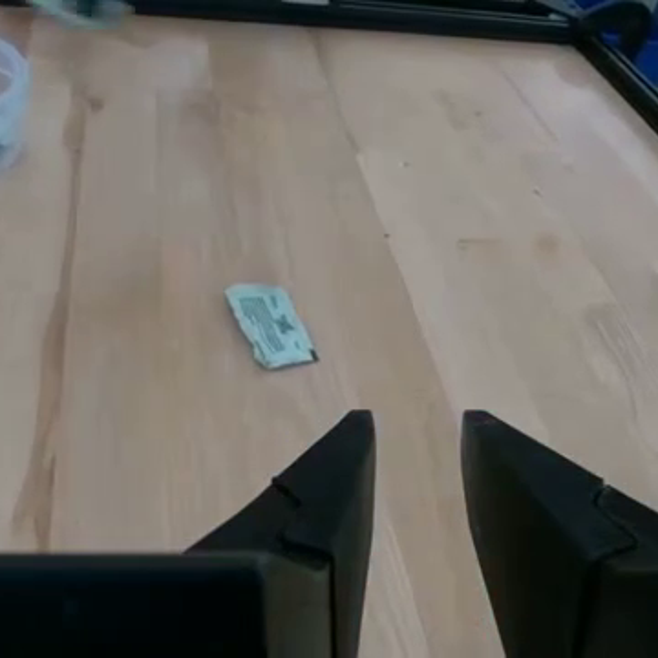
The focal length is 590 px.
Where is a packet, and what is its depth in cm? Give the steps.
Position in the image: (271, 328)
Edges: (245, 336), (294, 312)
Size in the image = √((294 − 245)² + (336 − 312)²) = 55 px
True size ≈ 3.1 cm
Depth = focal length × true size ÷ size in the image = 590 × 3.1 ÷ 55 = 33.3 cm
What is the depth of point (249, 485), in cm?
26.0
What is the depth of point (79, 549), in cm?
23.1
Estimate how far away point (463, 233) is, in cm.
39.9
